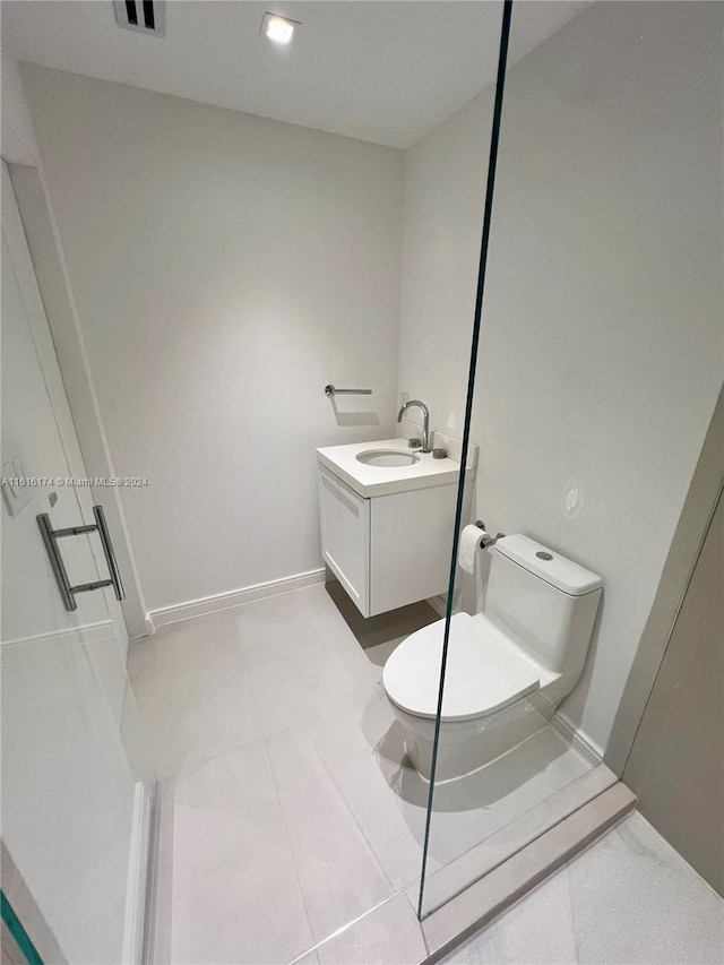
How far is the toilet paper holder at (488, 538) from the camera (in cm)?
145.1
